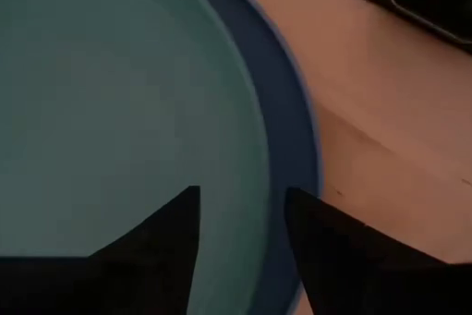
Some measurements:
Across and up/down, how far is the teal plate @ (92, 110) from where the TCP is pointing? Round it.

8 centimeters left; 2 centimeters up

tcp to the teal plate @ (92, 110) along the approach axis, how far
Round it.

About 7 centimeters

